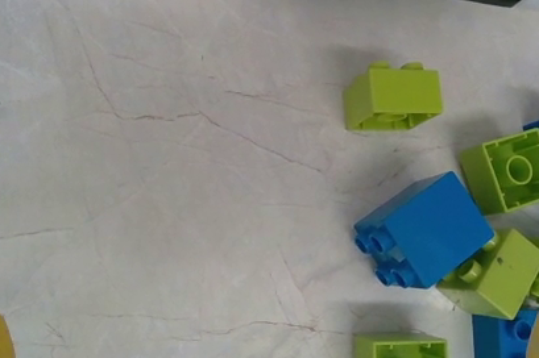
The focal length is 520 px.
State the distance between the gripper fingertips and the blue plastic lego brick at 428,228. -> Distance is 13 cm.
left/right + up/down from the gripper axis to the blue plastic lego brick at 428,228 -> You'd move 6 cm right and 5 cm down.
